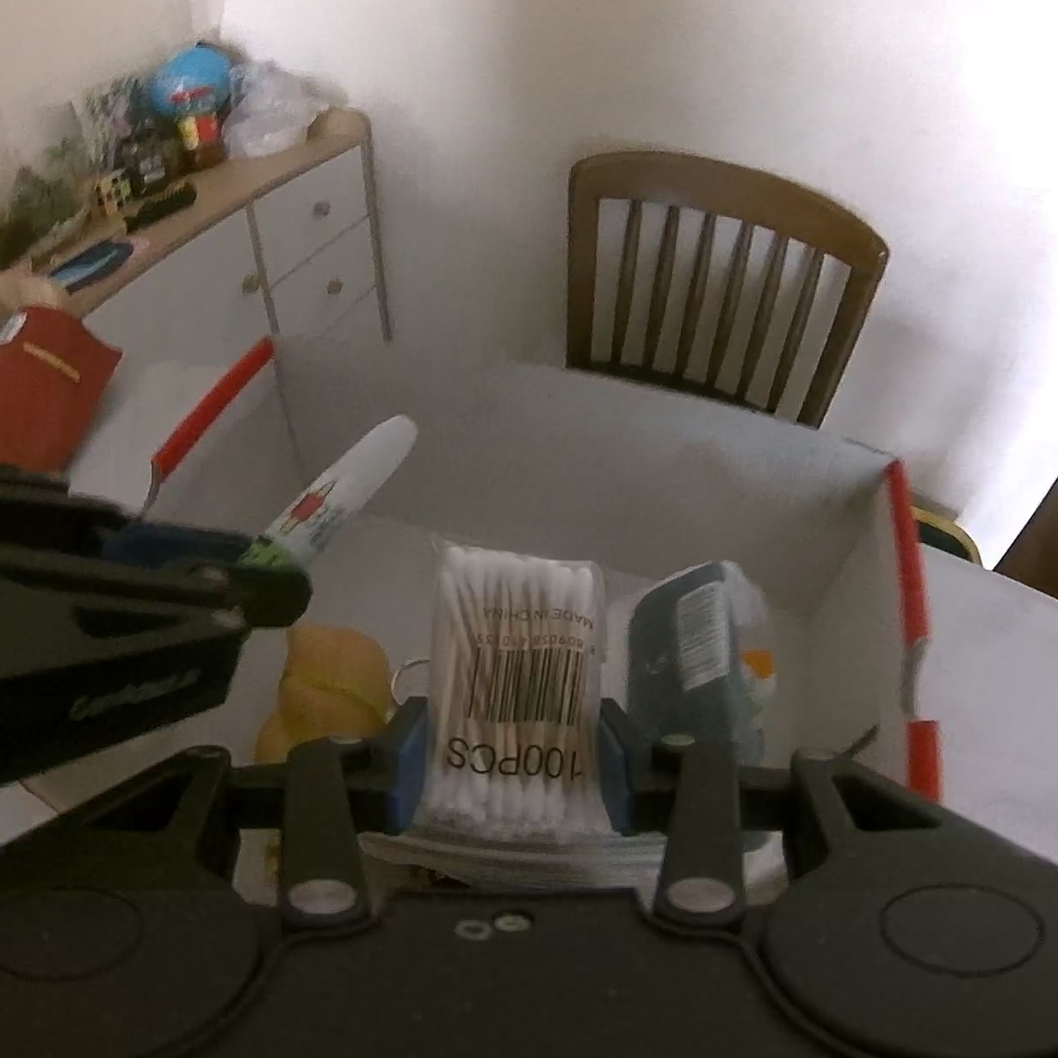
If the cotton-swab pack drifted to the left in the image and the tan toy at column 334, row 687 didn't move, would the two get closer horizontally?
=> yes
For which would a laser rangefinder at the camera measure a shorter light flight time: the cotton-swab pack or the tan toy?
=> the cotton-swab pack
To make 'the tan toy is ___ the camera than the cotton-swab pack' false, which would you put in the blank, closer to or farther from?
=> closer to
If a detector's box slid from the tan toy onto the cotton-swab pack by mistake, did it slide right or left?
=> right
